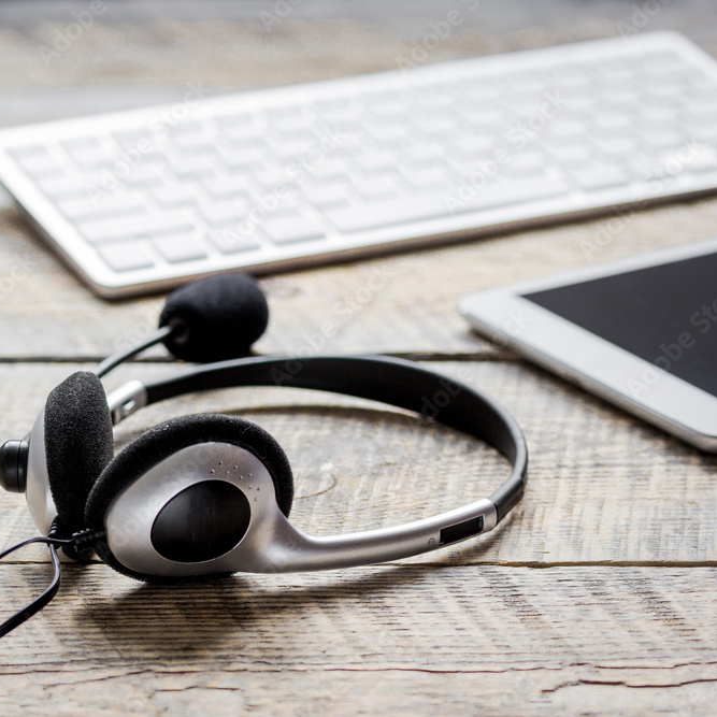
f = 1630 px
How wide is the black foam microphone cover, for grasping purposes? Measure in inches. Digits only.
1.2
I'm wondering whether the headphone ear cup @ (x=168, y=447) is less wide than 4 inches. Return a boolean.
true
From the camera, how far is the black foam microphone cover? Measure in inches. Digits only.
23.4
